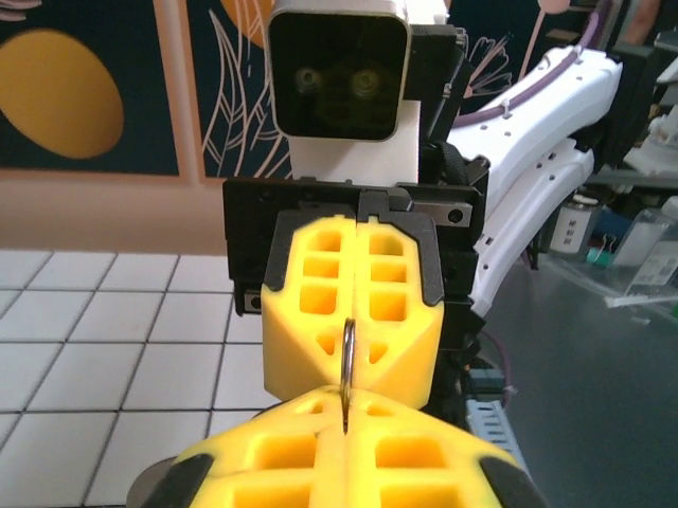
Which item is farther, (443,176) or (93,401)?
(93,401)

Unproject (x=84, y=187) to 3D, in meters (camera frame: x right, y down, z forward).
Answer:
(-0.417, -0.113, 0.686)

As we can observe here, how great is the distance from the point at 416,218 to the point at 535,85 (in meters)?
0.278

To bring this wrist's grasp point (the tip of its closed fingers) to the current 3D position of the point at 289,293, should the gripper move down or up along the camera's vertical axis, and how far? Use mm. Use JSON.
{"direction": "up", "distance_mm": 24}

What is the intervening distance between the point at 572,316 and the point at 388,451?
676mm

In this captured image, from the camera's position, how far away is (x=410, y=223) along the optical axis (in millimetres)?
137

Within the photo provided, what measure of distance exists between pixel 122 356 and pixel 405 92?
512mm

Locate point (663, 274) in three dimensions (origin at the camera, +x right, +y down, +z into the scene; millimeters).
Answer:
(528, 30, 670)

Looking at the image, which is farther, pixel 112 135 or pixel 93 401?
pixel 112 135

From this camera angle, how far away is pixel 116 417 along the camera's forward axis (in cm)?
45.3

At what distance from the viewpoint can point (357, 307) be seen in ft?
0.363

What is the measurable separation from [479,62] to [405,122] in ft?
1.748

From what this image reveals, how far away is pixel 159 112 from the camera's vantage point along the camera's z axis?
0.627 m

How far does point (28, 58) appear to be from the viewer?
1.881ft

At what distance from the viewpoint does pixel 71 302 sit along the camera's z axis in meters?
0.587

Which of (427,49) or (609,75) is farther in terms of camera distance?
(609,75)

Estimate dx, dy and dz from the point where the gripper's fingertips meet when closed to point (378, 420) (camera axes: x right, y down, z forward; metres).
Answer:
(0.006, -0.005, -0.019)

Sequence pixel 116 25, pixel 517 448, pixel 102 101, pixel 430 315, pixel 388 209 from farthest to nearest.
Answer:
pixel 102 101, pixel 116 25, pixel 517 448, pixel 388 209, pixel 430 315

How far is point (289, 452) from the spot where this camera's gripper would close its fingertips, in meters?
0.022

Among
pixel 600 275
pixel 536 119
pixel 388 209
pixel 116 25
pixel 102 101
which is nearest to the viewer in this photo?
pixel 388 209

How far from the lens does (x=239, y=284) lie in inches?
6.95

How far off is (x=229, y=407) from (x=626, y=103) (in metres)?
0.496

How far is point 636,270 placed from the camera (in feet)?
2.283

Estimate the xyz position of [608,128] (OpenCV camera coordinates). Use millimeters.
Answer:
(250, -117, 381)

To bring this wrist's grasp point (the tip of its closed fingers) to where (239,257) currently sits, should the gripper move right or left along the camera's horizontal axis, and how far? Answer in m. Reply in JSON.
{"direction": "left", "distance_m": 0.040}

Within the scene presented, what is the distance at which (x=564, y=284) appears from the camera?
0.711 m
